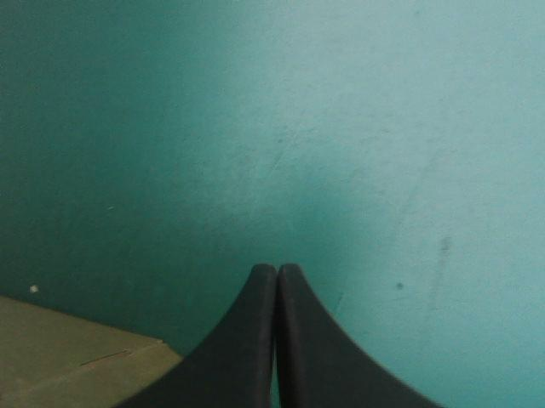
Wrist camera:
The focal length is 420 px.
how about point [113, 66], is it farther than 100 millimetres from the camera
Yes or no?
yes
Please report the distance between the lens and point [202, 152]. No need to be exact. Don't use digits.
two hundred seventy-six millimetres
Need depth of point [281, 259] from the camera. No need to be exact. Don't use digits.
two hundred sixty-nine millimetres
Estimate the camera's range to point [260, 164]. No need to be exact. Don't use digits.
two hundred seventy-one millimetres
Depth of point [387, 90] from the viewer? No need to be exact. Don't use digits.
two hundred sixty millimetres
